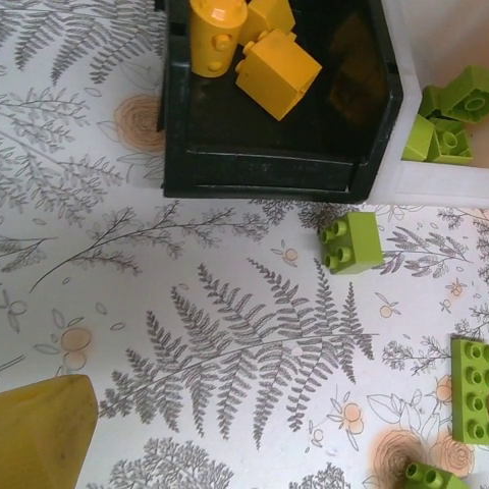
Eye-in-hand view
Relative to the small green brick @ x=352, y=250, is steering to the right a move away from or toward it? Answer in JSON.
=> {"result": "toward"}
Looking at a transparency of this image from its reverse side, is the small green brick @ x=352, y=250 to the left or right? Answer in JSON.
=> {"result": "left"}
